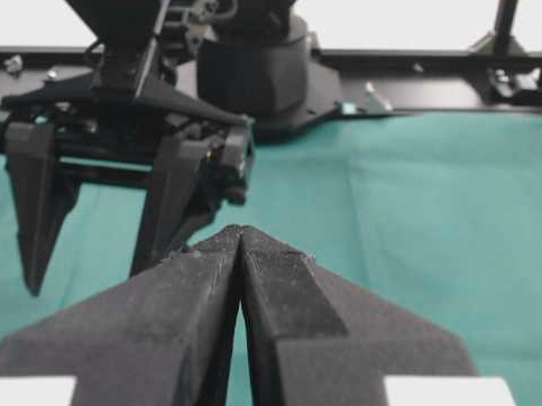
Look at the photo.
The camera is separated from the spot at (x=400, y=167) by 23.8 in.
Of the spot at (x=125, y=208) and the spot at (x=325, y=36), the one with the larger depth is the spot at (x=325, y=36).
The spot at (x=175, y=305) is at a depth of 2.8 in.
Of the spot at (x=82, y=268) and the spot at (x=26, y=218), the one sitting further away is the spot at (x=82, y=268).
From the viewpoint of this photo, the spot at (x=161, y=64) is 13.8 in away.
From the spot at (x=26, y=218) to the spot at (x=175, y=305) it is 10.5 in.
